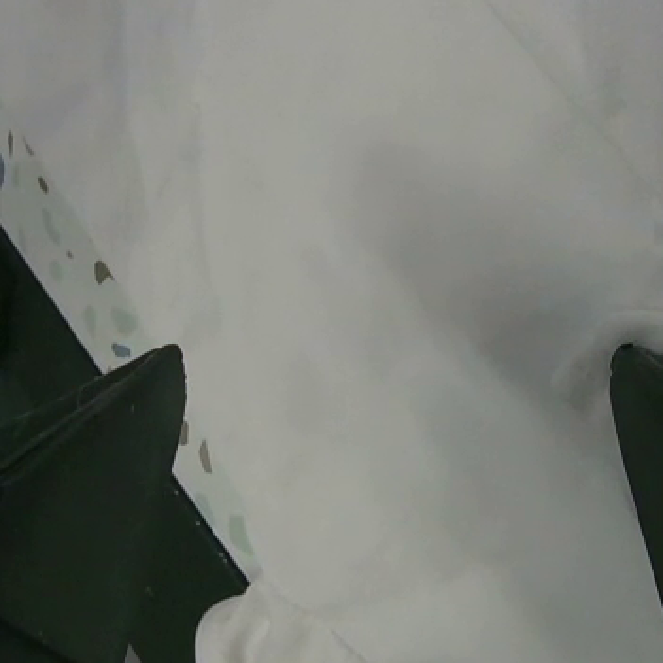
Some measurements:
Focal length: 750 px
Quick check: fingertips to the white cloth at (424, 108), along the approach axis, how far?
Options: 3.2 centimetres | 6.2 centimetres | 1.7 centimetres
6.2 centimetres
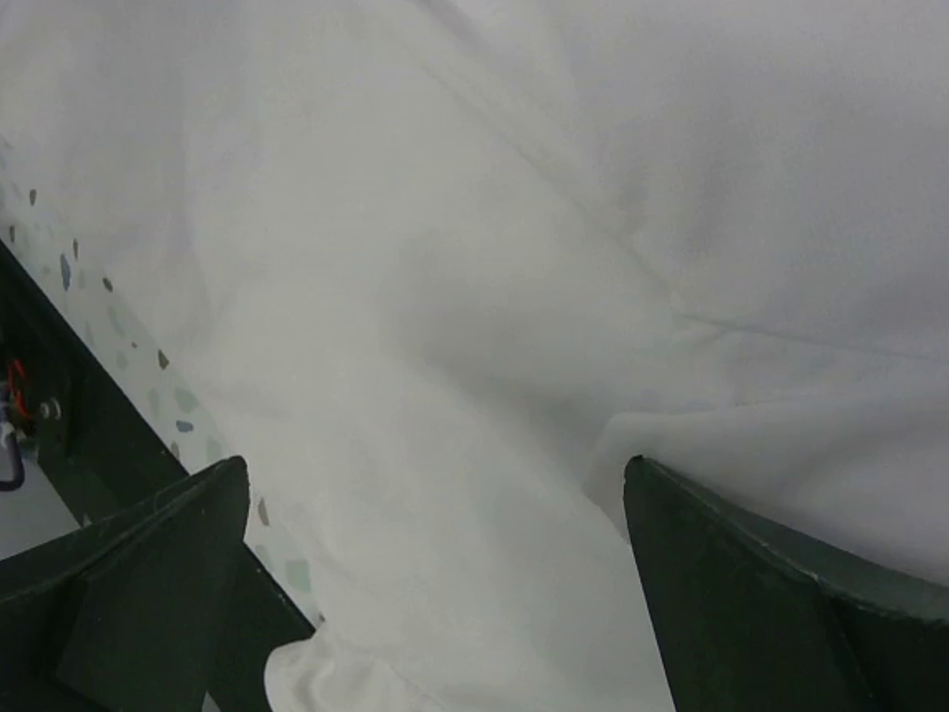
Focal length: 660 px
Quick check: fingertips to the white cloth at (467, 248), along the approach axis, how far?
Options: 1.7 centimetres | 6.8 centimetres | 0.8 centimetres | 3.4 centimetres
6.8 centimetres
